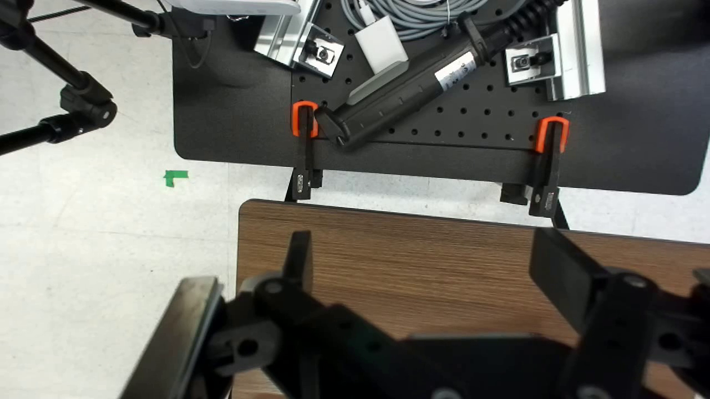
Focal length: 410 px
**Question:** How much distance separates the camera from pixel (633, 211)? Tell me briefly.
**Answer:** Relative to the camera, pixel (633, 211) sits at a depth of 1206 mm.

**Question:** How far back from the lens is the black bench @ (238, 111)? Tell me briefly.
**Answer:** Along the camera's viewing axis, the black bench @ (238, 111) is 528 mm out.

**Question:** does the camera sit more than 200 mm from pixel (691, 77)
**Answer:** Yep

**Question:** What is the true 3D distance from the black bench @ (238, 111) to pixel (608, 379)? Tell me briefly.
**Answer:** The estimated distance from pixel (608, 379) to the black bench @ (238, 111) is 519 mm.

